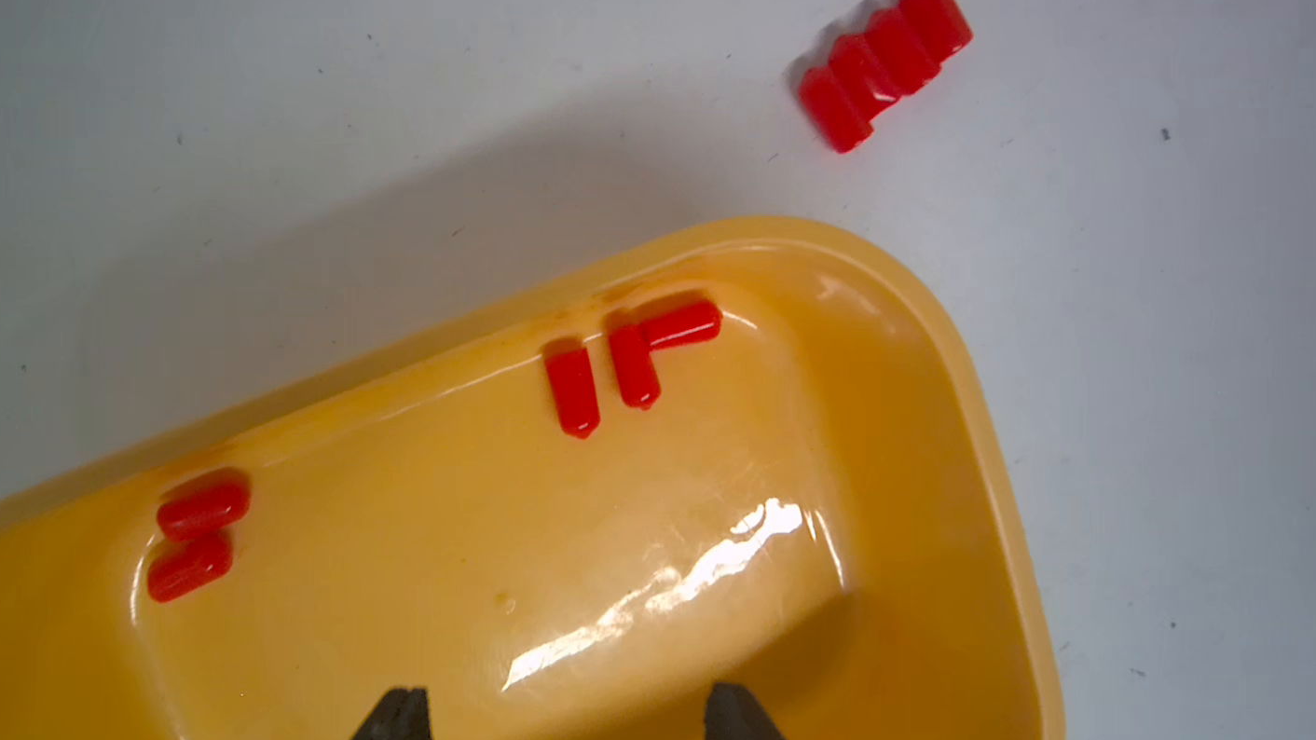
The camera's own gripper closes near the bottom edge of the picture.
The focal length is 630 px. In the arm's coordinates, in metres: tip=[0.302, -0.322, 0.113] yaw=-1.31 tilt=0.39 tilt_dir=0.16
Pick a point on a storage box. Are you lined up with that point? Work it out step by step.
Storage box: pixel (367, 632)
Where the gripper would land: (560, 508)
Error right in the image ≈ -0.059 m
Error up in the image ≈ -0.036 m
Image right, in the arm's axes = (cos(yaw), sin(yaw)) = (cos(-1.31), sin(-1.31)) = (0.258, -0.966)
Image up, in the arm's axes = (-sin(yaw), cos(yaw)) = (0.966, 0.258)
Move = error right × image right + error up × image up = -0.059 × (0.258, -0.966) + (-0.036) × (0.966, 0.258) = (-0.050, 0.048) m
New position = tip + move = (0.302, -0.322) + (-0.050, 0.048) = (0.252, -0.274) m
Distance to move = √((-0.050)² + 0.048²) = 0.069 m
Lined up (within 0.02 m)? 0.069 ≥ 0.02, so no
